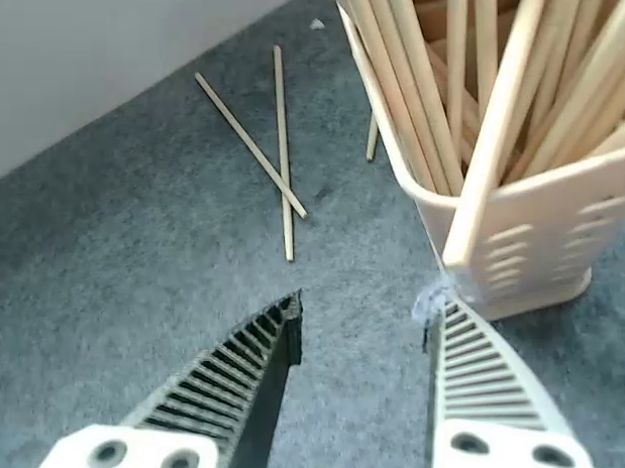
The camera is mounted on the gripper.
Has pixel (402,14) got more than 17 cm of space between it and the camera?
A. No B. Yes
A.
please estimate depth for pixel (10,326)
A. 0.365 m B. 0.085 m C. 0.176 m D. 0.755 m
A.
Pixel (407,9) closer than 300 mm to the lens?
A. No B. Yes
B.
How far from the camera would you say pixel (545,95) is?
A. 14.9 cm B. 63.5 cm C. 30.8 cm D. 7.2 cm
A.
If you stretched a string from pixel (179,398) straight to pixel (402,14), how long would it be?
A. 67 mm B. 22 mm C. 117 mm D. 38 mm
C.
